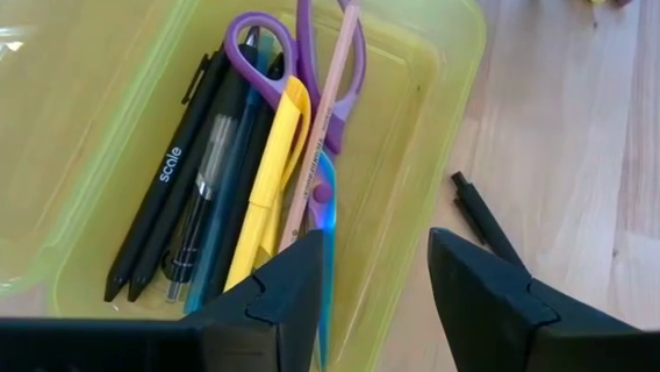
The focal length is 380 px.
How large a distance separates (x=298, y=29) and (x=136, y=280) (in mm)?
148

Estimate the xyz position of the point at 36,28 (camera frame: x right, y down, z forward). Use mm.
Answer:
(-158, -85, 199)

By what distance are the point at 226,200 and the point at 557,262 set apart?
18.6cm

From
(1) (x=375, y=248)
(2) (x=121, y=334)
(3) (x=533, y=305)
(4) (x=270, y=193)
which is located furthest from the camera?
(1) (x=375, y=248)

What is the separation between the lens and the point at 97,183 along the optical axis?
0.189 metres

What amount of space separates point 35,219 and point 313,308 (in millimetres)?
173

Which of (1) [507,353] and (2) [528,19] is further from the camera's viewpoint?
(2) [528,19]

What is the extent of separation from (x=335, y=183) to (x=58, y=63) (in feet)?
0.526

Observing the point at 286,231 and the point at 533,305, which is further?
the point at 286,231

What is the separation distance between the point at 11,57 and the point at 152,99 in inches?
3.03

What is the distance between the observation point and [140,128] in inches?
7.66

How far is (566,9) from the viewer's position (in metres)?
0.239

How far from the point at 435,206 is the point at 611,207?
11.0cm

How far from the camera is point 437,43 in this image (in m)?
0.223

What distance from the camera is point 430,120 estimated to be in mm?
216

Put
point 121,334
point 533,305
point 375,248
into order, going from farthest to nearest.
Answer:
point 375,248 > point 533,305 > point 121,334

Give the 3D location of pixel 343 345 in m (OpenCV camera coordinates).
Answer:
(0.007, 0.081, 0.191)

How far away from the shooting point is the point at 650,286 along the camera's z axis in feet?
0.715

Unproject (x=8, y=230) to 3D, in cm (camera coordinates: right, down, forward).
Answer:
(-15.7, 2.2, 18.2)

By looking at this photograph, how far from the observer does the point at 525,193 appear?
217 millimetres

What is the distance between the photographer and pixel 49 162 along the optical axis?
0.621 feet

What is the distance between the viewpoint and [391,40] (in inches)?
8.67
